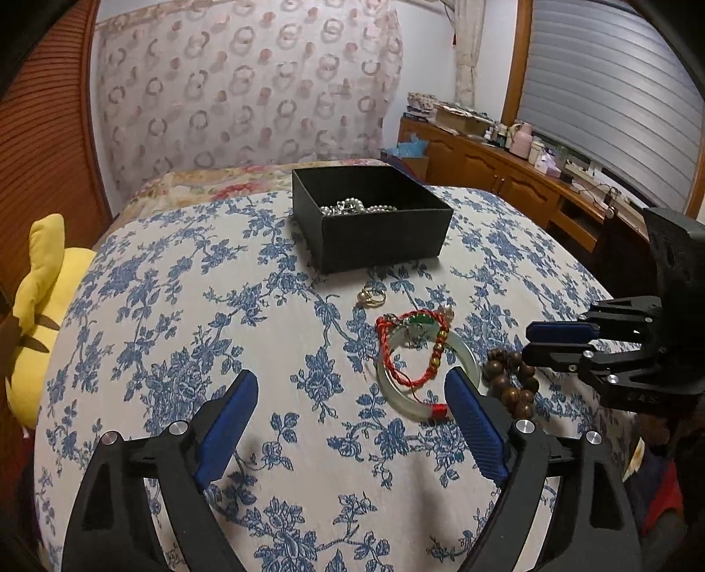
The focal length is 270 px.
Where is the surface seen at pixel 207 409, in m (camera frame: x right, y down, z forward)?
(-0.050, 0.038, 0.079)

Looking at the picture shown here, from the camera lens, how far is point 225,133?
1.53 meters

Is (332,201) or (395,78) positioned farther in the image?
(395,78)

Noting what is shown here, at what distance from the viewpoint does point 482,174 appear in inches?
54.72

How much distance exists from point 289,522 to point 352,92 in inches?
89.66

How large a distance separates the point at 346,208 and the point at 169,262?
0.21 m

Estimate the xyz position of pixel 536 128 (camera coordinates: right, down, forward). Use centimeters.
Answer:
(128.3, -118.9, 127.2)

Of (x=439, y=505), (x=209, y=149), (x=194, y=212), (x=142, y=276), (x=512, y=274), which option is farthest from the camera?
(x=209, y=149)

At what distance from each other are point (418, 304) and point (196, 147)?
6.770 ft

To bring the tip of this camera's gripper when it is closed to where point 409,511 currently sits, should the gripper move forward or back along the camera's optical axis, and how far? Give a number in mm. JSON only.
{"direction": "back", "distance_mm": 22}

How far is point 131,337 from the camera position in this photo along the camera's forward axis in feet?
0.53

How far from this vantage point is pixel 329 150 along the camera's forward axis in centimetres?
193.0

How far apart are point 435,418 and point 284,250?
19.9cm

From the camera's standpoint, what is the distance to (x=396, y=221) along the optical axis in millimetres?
220

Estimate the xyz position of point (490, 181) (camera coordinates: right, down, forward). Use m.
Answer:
(0.819, -0.701, 1.348)

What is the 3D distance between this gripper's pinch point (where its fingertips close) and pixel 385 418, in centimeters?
4.4

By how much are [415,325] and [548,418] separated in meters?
0.13

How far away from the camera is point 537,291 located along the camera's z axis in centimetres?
25.3

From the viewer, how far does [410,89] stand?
175.0 cm

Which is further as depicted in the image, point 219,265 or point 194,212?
point 194,212

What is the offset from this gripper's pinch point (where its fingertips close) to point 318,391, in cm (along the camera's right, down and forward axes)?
(-2.0, 2.1, 2.7)

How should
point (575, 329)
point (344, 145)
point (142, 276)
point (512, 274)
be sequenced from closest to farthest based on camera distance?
point (575, 329)
point (142, 276)
point (512, 274)
point (344, 145)

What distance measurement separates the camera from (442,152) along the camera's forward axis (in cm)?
164.0

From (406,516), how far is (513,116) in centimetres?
225.4

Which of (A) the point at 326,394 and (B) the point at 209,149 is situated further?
(B) the point at 209,149

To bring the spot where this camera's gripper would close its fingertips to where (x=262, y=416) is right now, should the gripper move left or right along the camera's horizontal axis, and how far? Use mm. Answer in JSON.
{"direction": "left", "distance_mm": 52}

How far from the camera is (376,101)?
1718mm
